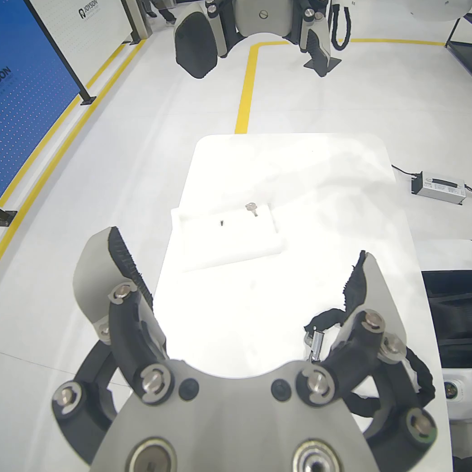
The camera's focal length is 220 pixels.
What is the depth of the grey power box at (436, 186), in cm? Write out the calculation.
Real size ≈ 29.2 cm
Edges: (412, 181), (465, 193)
Apparent size = √((465 − 412)² + (193 − 181)²) = 54 px
Distance from the camera = focal length × real size ÷ apparent size = 220 × 29.2 ÷ 54 = 119.0 cm
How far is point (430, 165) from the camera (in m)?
1.368
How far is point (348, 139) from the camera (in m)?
0.668
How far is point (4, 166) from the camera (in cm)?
156.2
